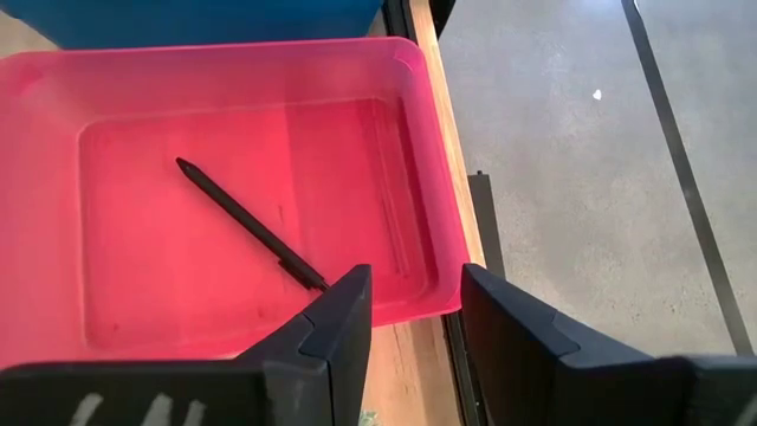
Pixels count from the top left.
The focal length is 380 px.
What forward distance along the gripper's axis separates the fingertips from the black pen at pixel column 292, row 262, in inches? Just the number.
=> 5.9
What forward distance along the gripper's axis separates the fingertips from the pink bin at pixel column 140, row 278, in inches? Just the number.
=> 5.3
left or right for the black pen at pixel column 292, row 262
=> left
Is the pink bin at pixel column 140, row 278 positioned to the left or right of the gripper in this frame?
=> left
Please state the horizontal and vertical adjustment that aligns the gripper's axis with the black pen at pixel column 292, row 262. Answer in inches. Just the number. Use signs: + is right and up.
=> -3.1, -2.9
